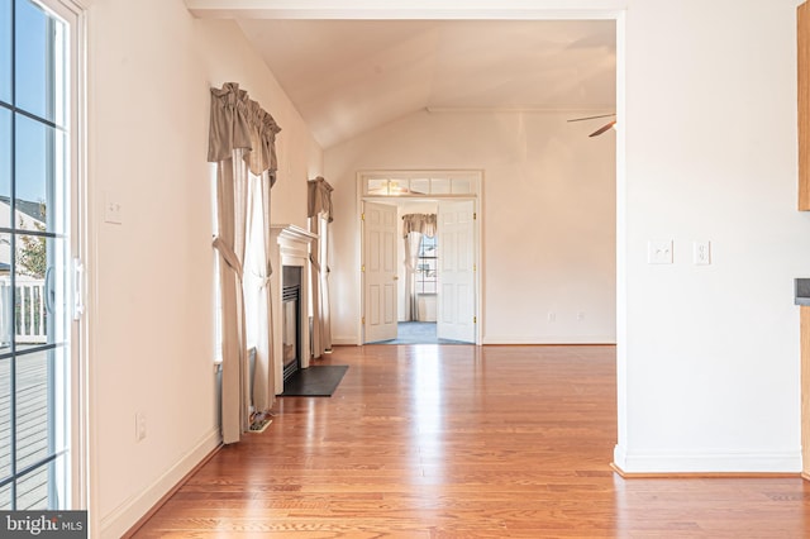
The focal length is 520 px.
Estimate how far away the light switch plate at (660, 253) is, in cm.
273.4
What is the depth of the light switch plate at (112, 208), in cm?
201.4
